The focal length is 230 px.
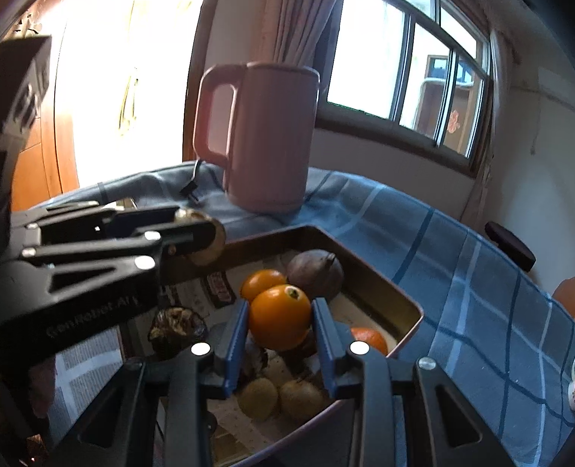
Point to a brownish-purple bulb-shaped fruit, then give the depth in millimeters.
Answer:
[315,275], 179 millimeters

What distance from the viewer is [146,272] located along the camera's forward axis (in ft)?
0.215

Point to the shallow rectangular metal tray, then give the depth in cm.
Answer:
(375, 280), 18.7 cm

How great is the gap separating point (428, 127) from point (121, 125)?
2.432 metres

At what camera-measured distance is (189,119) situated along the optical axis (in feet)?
2.827

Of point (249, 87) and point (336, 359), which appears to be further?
point (249, 87)

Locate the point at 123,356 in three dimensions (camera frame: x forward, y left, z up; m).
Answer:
(0.085, 0.085, -0.063)

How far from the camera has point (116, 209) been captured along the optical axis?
0.115 metres

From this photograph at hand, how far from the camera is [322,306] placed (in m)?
0.106

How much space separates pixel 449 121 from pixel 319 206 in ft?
6.183

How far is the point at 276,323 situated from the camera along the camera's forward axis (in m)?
0.101

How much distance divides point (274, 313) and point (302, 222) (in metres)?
0.242

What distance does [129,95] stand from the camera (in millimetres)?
1258

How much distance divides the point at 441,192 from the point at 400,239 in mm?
1744

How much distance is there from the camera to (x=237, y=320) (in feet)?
0.309

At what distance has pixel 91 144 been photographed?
1.196 m

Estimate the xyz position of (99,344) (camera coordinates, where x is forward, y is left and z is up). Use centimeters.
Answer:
(11.7, 14.3, -8.3)

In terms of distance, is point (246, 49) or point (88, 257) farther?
point (246, 49)
